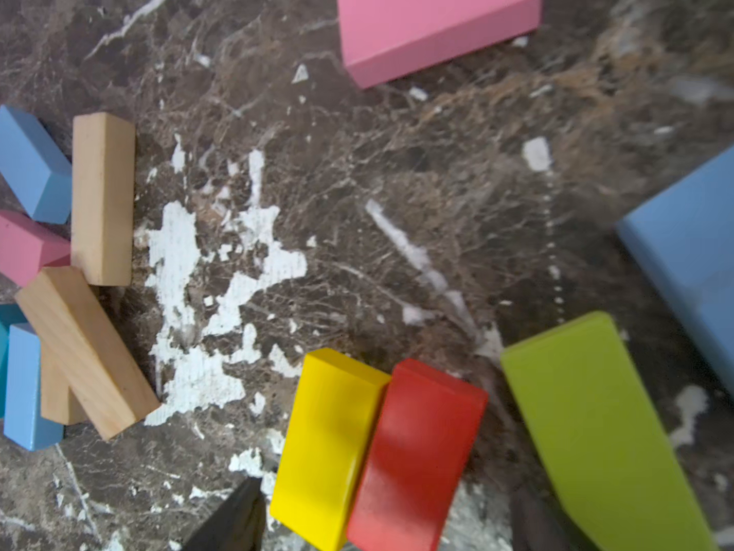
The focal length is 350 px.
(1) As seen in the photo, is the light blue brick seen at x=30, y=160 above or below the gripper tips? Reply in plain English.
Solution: In the photo, the light blue brick seen at x=30, y=160 is above the gripper tips.
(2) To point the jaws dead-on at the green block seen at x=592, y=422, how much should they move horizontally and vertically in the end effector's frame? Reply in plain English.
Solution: Depth aside, aligning with the green block seen at x=592, y=422 needs a move of 2.1 inches to the right and 0.8 inches up.
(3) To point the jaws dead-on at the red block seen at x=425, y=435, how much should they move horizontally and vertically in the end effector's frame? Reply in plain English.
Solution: Depth aside, aligning with the red block seen at x=425, y=435 needs a move of 0.5 inches to the right and 0.2 inches up.
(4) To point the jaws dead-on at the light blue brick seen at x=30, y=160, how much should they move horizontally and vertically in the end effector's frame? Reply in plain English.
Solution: Depth aside, aligning with the light blue brick seen at x=30, y=160 needs a move of 7.4 inches to the left and 2.7 inches up.
